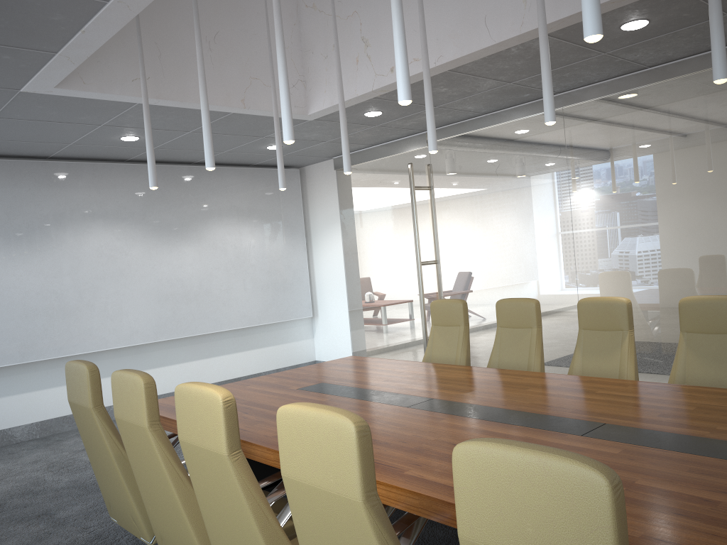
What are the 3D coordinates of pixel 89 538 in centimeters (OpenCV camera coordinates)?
(-202, 196, 465)

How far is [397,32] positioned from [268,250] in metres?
7.16

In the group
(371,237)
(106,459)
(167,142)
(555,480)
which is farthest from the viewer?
(371,237)

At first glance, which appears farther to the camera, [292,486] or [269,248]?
[269,248]

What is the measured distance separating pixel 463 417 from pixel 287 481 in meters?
1.73

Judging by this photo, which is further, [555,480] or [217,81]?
[217,81]

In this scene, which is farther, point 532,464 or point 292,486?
point 292,486

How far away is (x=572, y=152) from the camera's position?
22.8 feet

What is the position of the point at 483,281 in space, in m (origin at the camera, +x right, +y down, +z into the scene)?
(1.52, 0.11, 8.00)

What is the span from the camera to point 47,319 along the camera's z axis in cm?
781

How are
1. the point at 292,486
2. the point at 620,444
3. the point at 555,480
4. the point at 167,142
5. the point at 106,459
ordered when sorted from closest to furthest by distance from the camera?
the point at 555,480, the point at 292,486, the point at 620,444, the point at 106,459, the point at 167,142

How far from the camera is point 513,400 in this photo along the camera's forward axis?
399 centimetres

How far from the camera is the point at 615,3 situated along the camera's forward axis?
438cm

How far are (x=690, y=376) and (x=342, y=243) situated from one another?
20.6 feet

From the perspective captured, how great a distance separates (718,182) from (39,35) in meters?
5.75

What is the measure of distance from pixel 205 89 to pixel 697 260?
4780 millimetres

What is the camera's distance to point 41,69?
4699mm

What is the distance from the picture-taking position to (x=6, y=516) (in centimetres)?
523

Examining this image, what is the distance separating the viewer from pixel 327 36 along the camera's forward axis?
653 centimetres

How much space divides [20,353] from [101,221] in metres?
1.92

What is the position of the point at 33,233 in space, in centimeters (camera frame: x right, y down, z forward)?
(-406, -48, 774)

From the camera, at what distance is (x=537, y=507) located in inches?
56.3

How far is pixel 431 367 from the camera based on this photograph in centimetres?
537
